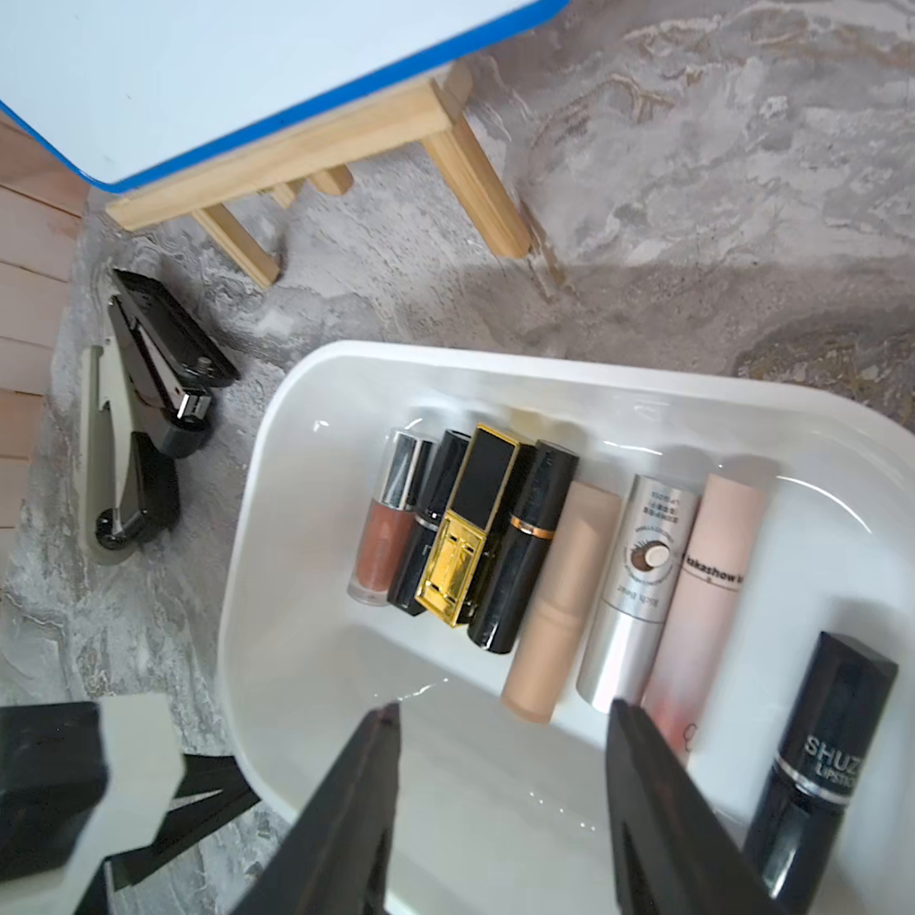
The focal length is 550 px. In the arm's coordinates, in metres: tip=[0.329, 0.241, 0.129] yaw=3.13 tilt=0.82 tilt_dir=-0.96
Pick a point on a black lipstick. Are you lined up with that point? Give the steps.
Black lipstick: pixel (819, 753)
Where the gripper would land, going straight down: (679, 640)
Gap right in the image ≈ 0.039 m
Gap up in the image ≈ -0.024 m
Image right, in the arm's axes = (cos(yaw), sin(yaw)) = (cos(3.13), sin(3.13)) = (-1.000, 0.012)
Image up, in the arm's axes = (-sin(yaw), cos(yaw)) = (-0.012, -1.000)
Move = gap right × image right + gap up × image up = 0.039 × (-1.000, 0.012) + (-0.024) × (-0.012, -1.000) = (-0.039, 0.024) m
Target = tip + move = (0.329, 0.241) + (-0.039, 0.024) = (0.290, 0.265) m
Length of the move = √((-0.039)² + 0.024²) = 0.046 m
Lined up (within 0.02 m)? 0.046 ≥ 0.02, so no
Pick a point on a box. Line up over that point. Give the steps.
Box: pixel (256, 538)
Where the gripper would land, going straight down: (679, 640)
Gap right in the image ≈ -0.161 m
Gap up in the image ≈ 0.029 m
Image right, in the arm's axes = (cos(yaw), sin(yaw)) = (cos(3.13), sin(3.13)) = (-1.000, 0.012)
Image up, in the arm's axes = (-sin(yaw), cos(yaw)) = (-0.012, -1.000)
Move = gap right × image right + gap up × image up = -0.161 × (-1.000, 0.012) + 0.029 × (-0.012, -1.000) = (0.161, -0.031) m
Target = tip + move = (0.329, 0.241) + (0.161, -0.031) = (0.490, 0.210) m
Length of the move = √(0.161² + (-0.031)²) = 0.164 m
Lined up already (within 0.02 m)? 0.164 ≥ 0.02, so no
